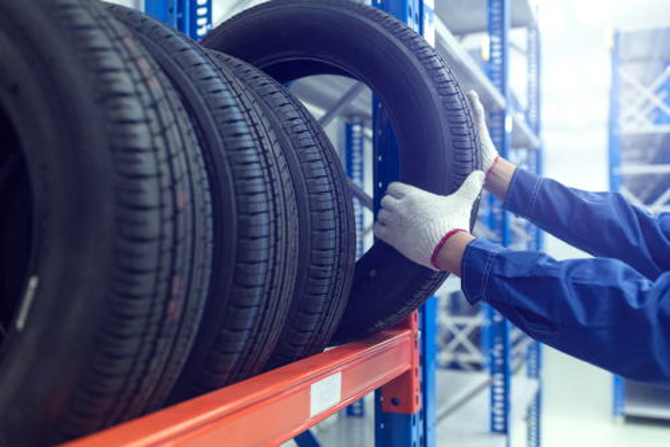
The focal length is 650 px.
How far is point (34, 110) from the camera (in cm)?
73.5
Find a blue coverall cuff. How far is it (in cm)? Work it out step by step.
Location: (477, 269)
Edge pixels: (469, 303), (484, 240)
Span in pixels = √((484 − 469)² + (303 − 240)²) = 65 px
Physical span ≈ 11.4 cm
Depth = focal length × physical span ÷ span in pixels = 650 × 11.4 ÷ 65 = 114.0 cm
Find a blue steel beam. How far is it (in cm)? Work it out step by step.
Location: (617, 186)
Edge pixels: (617, 31), (619, 422)
Span in pixels = √((619 − 617)² + (422 − 31)²) = 391 px
Physical span ≈ 256.2 cm
Depth = focal length × physical span ÷ span in pixels = 650 × 256.2 ÷ 391 = 425.9 cm
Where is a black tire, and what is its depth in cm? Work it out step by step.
Location: (312, 213)
Edge pixels: (270, 76), (326, 344)
Span in pixels = √((326 − 270)² + (344 − 76)²) = 274 px
Physical span ≈ 45.0 cm
Depth = focal length × physical span ÷ span in pixels = 650 × 45.0 ÷ 274 = 106.8 cm
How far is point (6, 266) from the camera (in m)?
1.013
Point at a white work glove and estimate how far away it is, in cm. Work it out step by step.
Location: (425, 218)
Edge pixels: (378, 237), (480, 192)
Span in pixels = √((480 − 378)² + (237 − 192)²) = 111 px
Physical span ≈ 20.4 cm
Depth = focal length × physical span ÷ span in pixels = 650 × 20.4 ÷ 111 = 119.5 cm
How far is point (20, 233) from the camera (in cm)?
101.6
